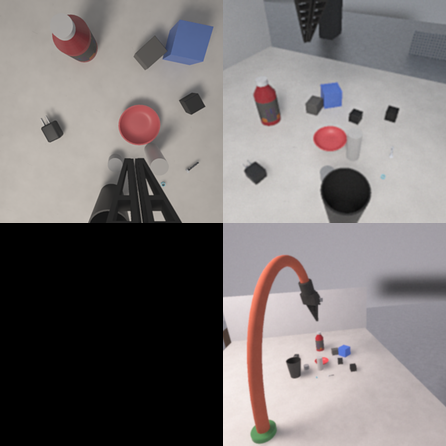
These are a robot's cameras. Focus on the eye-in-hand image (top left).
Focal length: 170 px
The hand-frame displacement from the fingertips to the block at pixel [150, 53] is 2 inches to the right, 1 inch up and 10 inches forward.
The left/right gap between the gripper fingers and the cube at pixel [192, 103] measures 5 inches to the right.
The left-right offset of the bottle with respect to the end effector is 3 inches to the left.
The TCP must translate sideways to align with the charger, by 6 inches to the left.
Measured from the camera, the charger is 14 inches away.
